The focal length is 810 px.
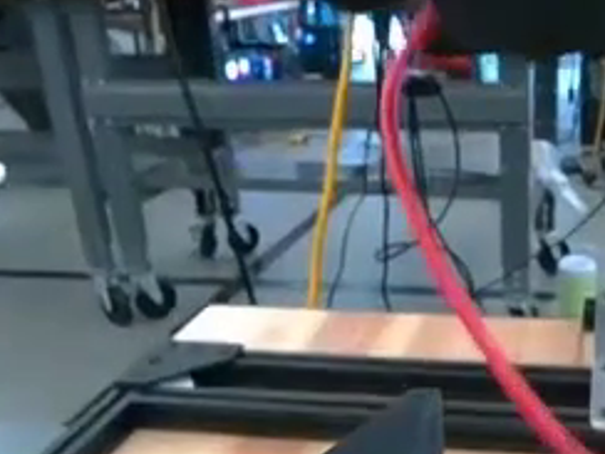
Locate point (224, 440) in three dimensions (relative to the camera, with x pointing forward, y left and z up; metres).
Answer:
(0.497, 0.045, -0.128)

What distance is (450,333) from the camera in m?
0.591

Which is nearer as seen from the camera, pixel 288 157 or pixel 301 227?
pixel 288 157

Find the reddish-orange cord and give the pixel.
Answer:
[464, 303]

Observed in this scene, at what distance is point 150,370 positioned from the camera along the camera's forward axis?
547 mm

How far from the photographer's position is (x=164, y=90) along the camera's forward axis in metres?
2.260

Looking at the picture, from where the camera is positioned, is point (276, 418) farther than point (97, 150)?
No

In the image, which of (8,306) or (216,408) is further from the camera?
(8,306)

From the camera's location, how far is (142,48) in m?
2.550

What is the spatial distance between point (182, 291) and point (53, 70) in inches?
28.88

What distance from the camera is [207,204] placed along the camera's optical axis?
295.8 centimetres

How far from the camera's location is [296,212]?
3140 mm

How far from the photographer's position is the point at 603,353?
48.1 cm

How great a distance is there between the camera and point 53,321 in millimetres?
2595

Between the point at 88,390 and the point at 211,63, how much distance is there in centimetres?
107.1

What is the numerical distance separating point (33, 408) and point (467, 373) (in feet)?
5.868

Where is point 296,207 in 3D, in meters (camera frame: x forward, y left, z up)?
(3.162, 0.010, 0.073)

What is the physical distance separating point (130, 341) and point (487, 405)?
2.024 metres
